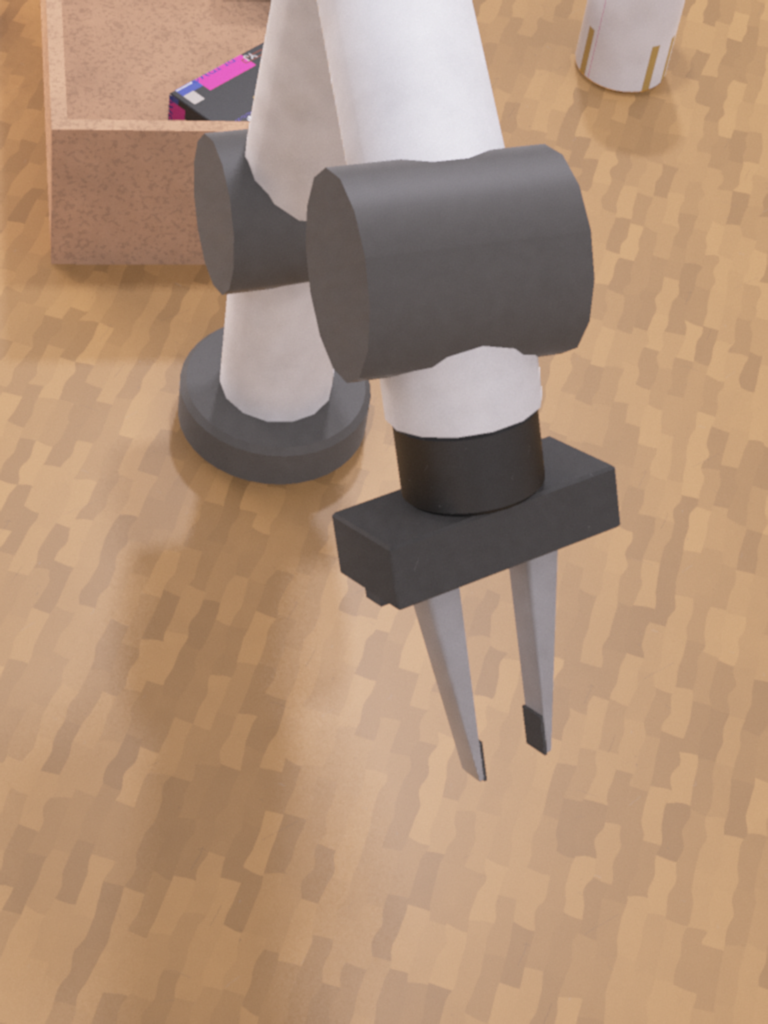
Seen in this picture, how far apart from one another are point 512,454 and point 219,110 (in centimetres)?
65.1

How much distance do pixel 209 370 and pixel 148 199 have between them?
0.146 meters

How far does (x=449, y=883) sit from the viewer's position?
4.016 ft

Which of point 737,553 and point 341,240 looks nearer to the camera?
point 341,240

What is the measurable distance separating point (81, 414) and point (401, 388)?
49.7 centimetres

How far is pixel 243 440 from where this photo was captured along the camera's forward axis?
54.39 inches

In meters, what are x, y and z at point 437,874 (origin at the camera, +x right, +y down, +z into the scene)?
(0.030, 0.205, 1.227)

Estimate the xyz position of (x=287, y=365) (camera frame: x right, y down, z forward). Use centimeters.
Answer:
(-6.0, -9.2, 135.8)

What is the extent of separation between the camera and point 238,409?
1399mm

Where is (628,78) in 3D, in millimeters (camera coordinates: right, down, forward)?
(193, -342, 1709)

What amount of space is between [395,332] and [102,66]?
810 millimetres

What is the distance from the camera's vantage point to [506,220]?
36.90 inches

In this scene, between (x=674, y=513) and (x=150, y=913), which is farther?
(x=674, y=513)

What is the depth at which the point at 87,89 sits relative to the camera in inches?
64.74

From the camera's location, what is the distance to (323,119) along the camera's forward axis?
46.67 inches

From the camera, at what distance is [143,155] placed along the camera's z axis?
1455mm

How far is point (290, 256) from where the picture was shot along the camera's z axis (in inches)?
50.01

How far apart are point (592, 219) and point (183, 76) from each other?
0.335 metres

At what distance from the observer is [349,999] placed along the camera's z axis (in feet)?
3.834

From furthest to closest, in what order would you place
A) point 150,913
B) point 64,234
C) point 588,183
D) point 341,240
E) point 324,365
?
point 588,183 → point 64,234 → point 324,365 → point 150,913 → point 341,240

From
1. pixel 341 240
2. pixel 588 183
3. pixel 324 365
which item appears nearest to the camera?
pixel 341 240

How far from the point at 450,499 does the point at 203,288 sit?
0.574 meters

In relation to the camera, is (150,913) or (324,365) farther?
(324,365)
